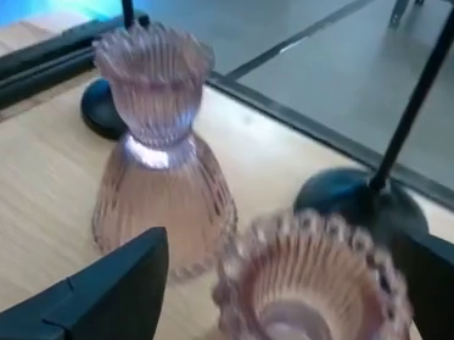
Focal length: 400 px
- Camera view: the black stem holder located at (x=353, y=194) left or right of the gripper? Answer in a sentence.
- Aligning the TCP with the black stem holder located at (x=353, y=194) requires a shift to the right.
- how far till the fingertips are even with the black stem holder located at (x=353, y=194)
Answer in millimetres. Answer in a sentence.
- In the gripper's forward direction, the gap from the tips to the black stem holder located at (x=353, y=194) measures 83mm.
